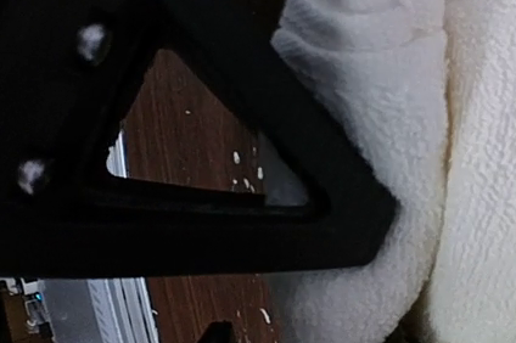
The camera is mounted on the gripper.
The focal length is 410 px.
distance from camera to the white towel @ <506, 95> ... 3 in
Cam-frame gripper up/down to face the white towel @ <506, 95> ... up
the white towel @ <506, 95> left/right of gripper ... right
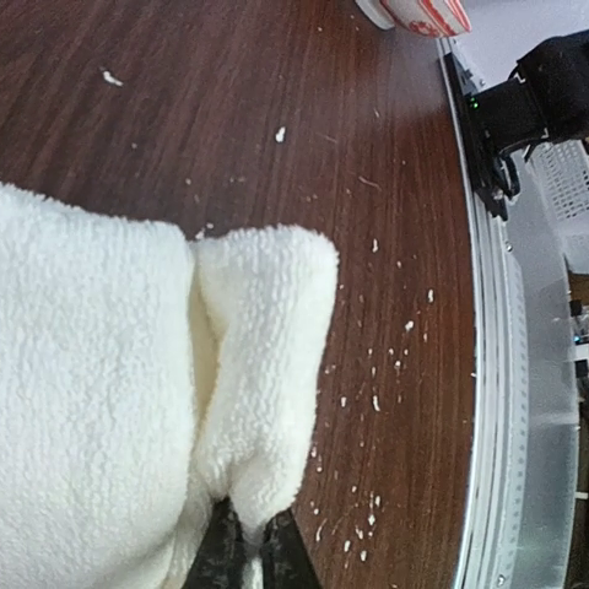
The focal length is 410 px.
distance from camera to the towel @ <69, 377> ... 3 in
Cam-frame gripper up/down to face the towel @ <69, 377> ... up
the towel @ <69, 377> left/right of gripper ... left
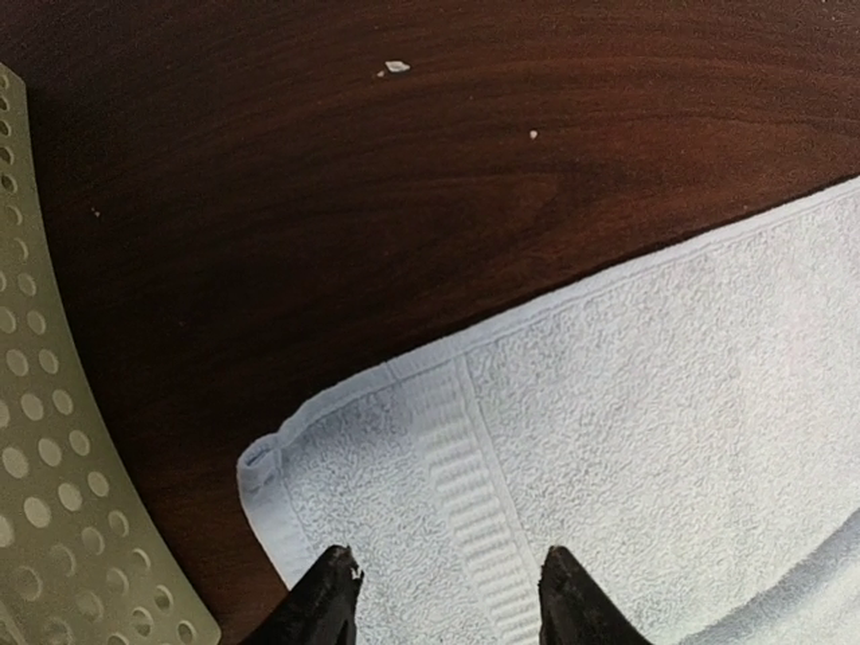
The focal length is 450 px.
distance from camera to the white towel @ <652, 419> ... 6 in
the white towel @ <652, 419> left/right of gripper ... right
